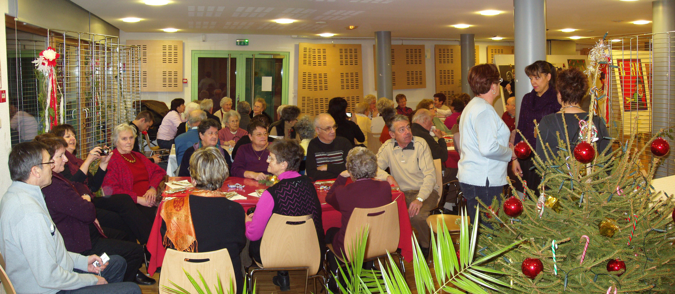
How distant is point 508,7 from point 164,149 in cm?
593

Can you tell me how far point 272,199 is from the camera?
2980mm

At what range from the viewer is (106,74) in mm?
6574

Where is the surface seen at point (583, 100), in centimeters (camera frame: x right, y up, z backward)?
(203, 39, -385)

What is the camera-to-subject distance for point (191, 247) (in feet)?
8.73

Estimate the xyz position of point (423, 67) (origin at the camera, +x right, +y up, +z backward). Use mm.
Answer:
(2395, 2226, -13039)

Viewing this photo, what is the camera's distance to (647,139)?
21.1 ft

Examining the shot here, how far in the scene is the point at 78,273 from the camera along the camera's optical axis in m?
2.55

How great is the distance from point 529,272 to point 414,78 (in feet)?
38.5

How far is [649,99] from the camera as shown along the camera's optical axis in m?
6.63

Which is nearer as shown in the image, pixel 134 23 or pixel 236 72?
pixel 134 23

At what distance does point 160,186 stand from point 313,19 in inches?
188

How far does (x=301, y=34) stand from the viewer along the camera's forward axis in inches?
441

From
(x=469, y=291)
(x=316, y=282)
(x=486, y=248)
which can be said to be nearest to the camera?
(x=469, y=291)

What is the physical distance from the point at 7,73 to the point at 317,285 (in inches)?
144

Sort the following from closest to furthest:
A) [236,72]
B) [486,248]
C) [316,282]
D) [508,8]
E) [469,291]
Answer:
[469,291] → [486,248] → [316,282] → [508,8] → [236,72]

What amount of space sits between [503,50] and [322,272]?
484 inches

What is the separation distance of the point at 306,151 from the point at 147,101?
227 inches

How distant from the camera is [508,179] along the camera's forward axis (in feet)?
6.54

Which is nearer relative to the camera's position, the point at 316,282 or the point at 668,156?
the point at 316,282

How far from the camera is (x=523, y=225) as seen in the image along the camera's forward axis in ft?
6.27

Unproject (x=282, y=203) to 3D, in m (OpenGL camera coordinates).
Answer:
(-0.35, -0.36, -2.97)

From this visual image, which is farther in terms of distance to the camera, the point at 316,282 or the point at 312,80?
the point at 312,80
